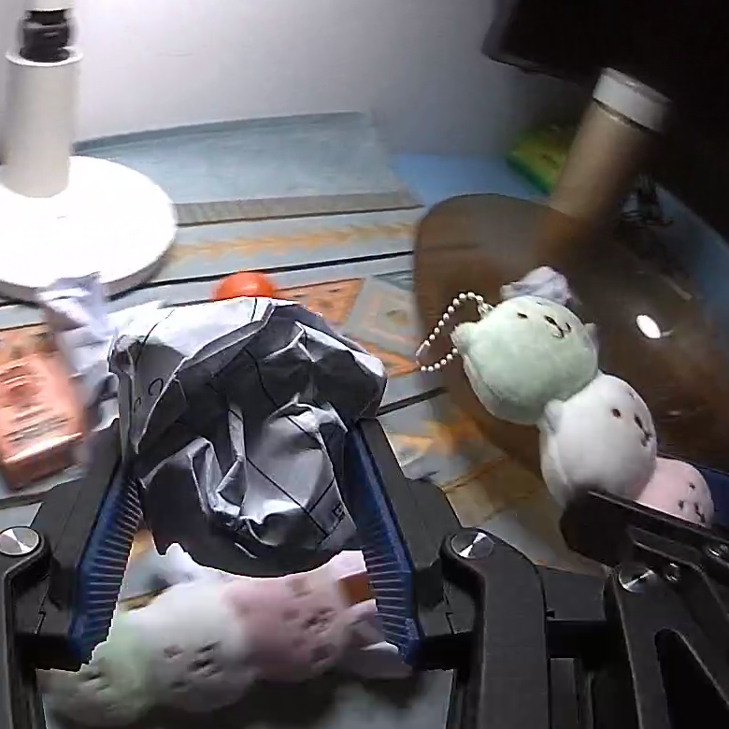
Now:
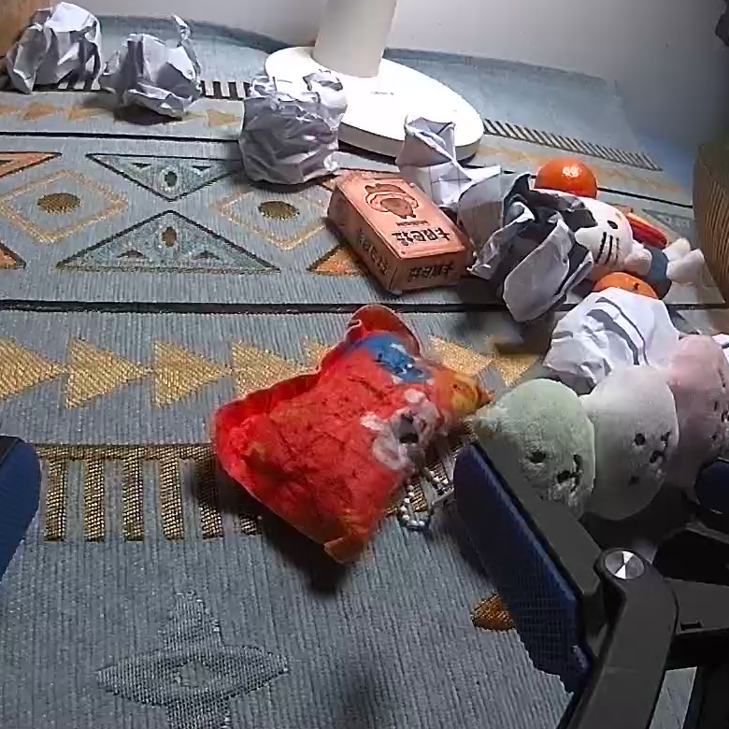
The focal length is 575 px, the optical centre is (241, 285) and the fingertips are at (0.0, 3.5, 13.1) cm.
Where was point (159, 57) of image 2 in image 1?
out of view
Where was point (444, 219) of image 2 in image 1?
[70, 397]
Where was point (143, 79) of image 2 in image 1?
out of view
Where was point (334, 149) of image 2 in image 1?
out of view
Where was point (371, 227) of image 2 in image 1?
out of view
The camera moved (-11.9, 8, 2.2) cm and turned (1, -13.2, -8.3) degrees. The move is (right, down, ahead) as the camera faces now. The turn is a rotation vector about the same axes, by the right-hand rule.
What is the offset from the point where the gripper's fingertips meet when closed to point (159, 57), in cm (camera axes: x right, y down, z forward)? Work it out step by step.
Match in image 1: out of view, so can't triangulate
Estimated depth ≈ 29.4 cm
Right of the camera ≈ -4.5 cm
Down from the camera ≈ -12.4 cm
Offset = (right, down, depth) - fingertips = (-4.5, -12.4, 29.4) - (0.0, 3.5, 13.1) = (-4.5, -15.9, 16.3) cm
Would closing now pinch that exact spot? no
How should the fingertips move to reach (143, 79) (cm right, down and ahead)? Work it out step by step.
Match in image 1: out of view, so can't triangulate
Estimated depth ≈ 29.7 cm
Right of the camera ≈ -5.4 cm
Down from the camera ≈ -11.2 cm
Offset = (right, down, depth) - fingertips = (-5.4, -11.2, 29.7) - (0.0, 3.5, 13.1) = (-5.4, -14.7, 16.6) cm
Would closing now pinch that exact spot? no
